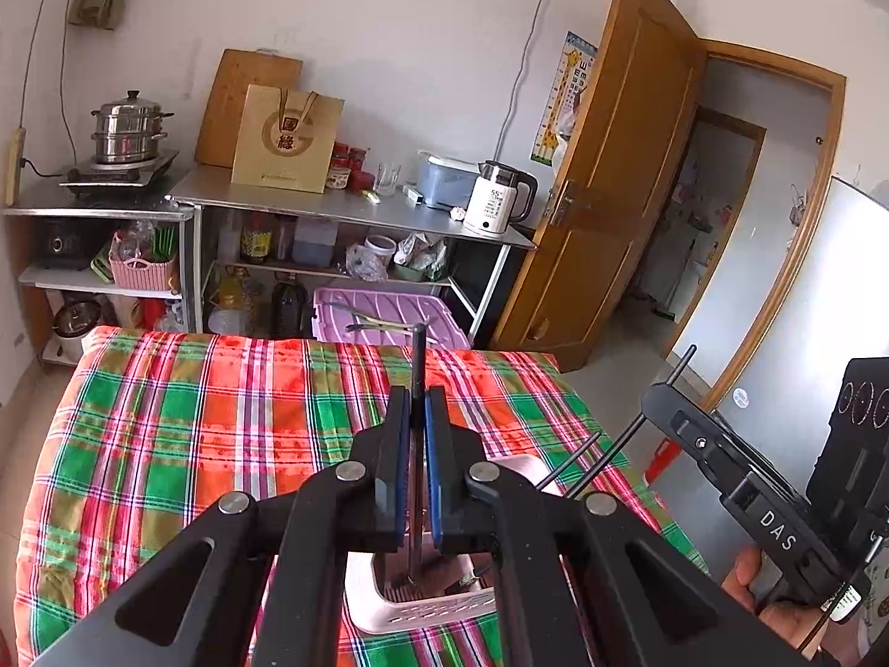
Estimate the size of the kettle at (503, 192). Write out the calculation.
Physical size ≈ 23.4 cm
Endpoints: (492, 234), (511, 166)
Size in pixels = √((511 − 492)² + (234 − 166)²) = 71 px
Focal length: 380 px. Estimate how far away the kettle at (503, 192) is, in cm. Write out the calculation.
Distance from the camera = focal length × physical size ÷ size in pixels = 380 × 23.4 ÷ 71 = 125.2 cm
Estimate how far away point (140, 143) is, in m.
0.840
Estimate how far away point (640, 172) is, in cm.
137.0
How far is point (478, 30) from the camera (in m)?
1.239
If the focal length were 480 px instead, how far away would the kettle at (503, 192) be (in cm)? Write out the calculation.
Distance from the camera = focal length × physical size ÷ size in pixels = 480 × 23.4 ÷ 71 = 158.2 cm
